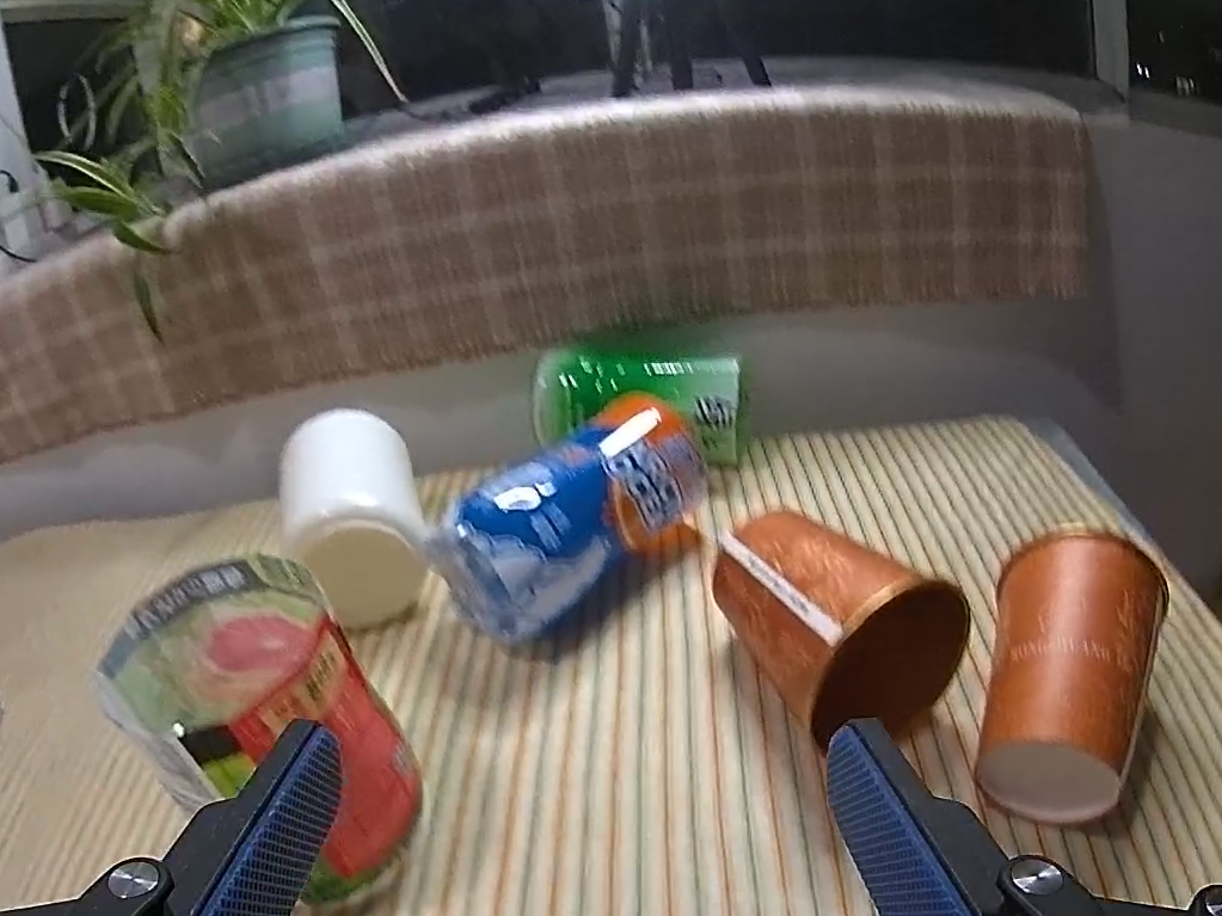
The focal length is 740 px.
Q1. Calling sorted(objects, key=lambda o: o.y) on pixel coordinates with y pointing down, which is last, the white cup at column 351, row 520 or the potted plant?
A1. the white cup

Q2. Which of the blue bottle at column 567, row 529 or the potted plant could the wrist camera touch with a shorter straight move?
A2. the blue bottle

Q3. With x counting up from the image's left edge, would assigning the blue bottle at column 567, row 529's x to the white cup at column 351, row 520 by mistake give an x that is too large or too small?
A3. too large

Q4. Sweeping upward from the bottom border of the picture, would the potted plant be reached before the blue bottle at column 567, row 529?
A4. no

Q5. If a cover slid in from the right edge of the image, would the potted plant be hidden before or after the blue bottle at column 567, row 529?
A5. after

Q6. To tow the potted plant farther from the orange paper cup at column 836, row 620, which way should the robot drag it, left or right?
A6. left

